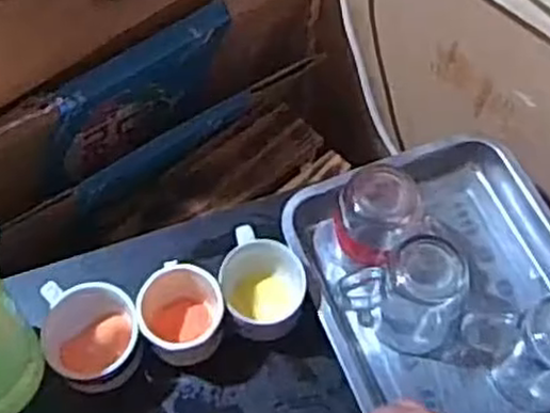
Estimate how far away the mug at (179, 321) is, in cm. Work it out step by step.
Opposite edges: (179, 263), (179, 367)
Real size ≈ 9.8 cm
Apparent size = 367 - 263 = 104 px
Focal length ≈ 760 px
Distance from the camera = focal length · real size / apparent size = 760 · 9.8 / 104 = 71.6 cm
